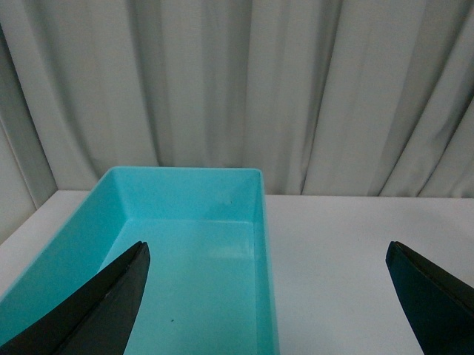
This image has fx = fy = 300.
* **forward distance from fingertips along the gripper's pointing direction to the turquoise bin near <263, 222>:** 0.202 meters.
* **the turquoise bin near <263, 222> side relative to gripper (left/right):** Right.
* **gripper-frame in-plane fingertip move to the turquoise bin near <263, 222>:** Right 0.023 meters, down 0.148 meters.
